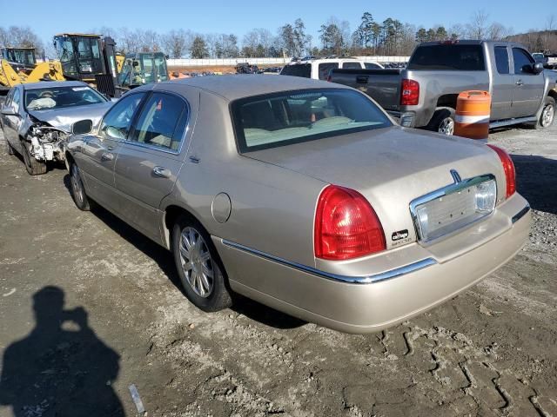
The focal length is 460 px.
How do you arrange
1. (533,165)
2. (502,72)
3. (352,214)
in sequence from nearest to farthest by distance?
(352,214) < (533,165) < (502,72)

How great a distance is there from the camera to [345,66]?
42.8 ft

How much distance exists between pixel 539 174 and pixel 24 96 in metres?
9.15

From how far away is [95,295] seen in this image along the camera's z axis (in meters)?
3.80

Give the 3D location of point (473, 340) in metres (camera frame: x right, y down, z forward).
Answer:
(1.25, 0.85, 2.95)

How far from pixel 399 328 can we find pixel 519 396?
84 centimetres

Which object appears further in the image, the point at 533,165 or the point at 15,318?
the point at 533,165

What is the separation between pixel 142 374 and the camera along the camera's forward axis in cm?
279

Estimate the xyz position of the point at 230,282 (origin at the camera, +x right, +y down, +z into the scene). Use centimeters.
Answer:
(-32, 49, 301)

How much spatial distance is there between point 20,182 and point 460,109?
7.30 meters

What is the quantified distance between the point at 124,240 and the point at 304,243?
127 inches

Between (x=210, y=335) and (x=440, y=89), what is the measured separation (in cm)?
687

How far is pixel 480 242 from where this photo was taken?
8.95 ft

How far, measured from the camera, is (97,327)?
3.33 meters

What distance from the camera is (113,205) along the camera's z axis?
455cm

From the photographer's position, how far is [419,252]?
247 centimetres

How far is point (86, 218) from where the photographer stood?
230 inches

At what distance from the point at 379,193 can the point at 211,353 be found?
1514mm

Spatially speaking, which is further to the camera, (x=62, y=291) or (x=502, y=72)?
(x=502, y=72)

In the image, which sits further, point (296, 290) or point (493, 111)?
point (493, 111)

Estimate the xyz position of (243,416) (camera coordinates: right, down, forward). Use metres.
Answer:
(-0.19, 1.10, 2.43)

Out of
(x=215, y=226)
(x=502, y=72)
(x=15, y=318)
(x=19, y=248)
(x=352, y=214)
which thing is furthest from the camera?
(x=502, y=72)

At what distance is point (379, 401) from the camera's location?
2475 mm
